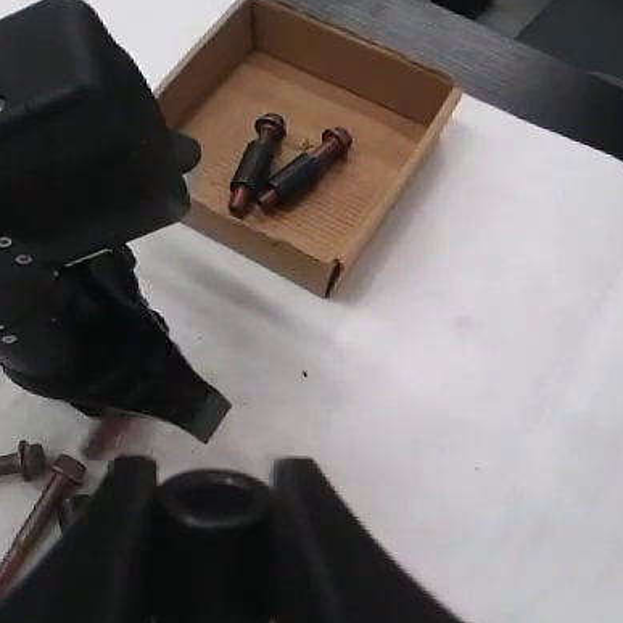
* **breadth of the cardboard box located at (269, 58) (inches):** 6.2
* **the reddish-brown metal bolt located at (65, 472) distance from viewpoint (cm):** 38.6
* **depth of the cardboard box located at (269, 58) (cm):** 54.2
